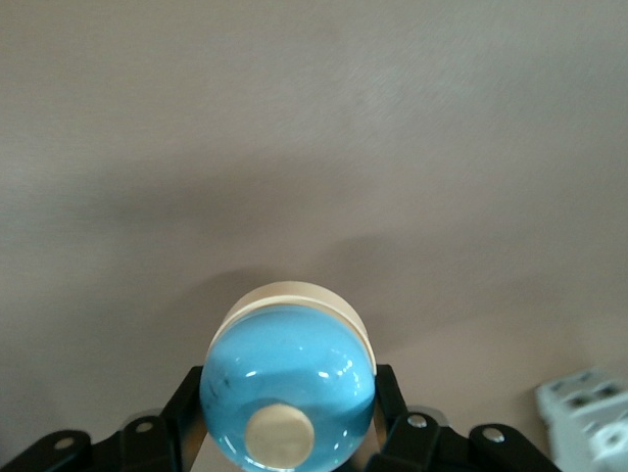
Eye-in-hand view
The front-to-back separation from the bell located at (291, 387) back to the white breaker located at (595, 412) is 9.0 cm.
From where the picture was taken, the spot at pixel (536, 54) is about 19.0 cm away.
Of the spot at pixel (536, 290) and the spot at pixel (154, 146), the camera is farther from the spot at pixel (536, 290).
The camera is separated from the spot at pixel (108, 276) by 19.6 cm.
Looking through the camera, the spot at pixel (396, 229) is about 20.3 cm away.
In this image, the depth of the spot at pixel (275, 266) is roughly 20.2 cm.
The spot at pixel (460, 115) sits 19.3 cm from the camera.
